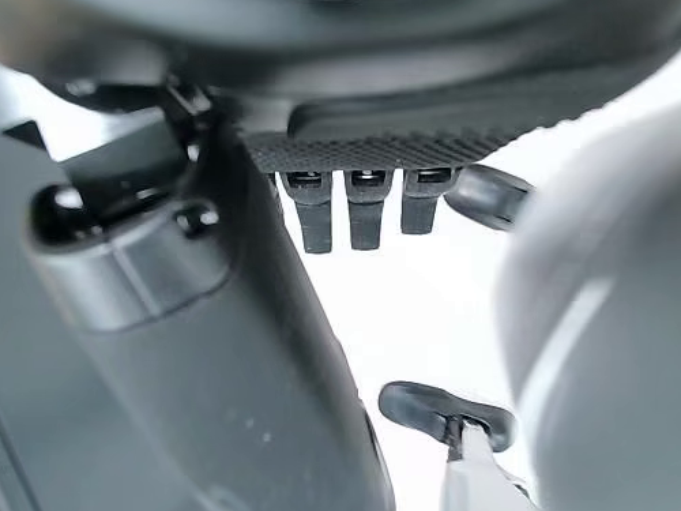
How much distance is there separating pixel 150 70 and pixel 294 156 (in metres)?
0.034

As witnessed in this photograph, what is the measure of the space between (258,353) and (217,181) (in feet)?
0.098

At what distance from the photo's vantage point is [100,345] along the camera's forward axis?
2.42 inches

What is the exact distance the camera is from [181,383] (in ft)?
0.219

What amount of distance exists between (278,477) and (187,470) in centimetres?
2.0

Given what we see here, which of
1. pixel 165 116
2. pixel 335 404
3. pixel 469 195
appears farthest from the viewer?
pixel 469 195

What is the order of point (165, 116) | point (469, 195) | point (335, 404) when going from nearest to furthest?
point (165, 116), point (335, 404), point (469, 195)

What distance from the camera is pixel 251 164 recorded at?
2.65 inches

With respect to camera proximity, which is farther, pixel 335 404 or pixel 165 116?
pixel 335 404

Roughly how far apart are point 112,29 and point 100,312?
3.7cm

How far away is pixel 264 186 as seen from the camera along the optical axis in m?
0.070

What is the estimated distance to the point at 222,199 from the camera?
61 mm

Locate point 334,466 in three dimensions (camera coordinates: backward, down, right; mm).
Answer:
(-91, 49, -2)

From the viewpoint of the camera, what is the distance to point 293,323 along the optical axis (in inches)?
2.92

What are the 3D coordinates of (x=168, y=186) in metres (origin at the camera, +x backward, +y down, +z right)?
(-0.060, -0.010, -0.025)

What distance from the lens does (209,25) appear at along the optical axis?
0.048m

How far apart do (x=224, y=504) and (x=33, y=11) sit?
91 millimetres

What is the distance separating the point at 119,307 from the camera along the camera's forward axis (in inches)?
2.28

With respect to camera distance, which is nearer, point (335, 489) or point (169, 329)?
point (169, 329)

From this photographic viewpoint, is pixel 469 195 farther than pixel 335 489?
Yes

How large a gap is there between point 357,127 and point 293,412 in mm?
54

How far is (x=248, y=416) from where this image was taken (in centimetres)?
7.4

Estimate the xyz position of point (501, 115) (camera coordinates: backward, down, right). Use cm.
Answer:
(-6.8, -2.2, 2.5)
